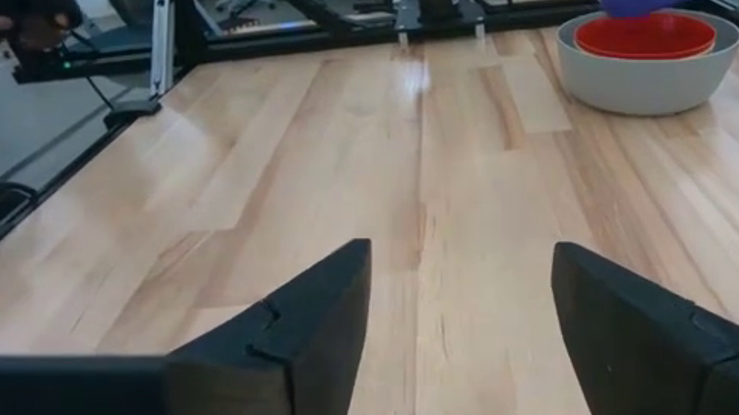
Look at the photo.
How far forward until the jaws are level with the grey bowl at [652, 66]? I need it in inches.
12.6
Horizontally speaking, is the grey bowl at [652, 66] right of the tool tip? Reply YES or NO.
YES
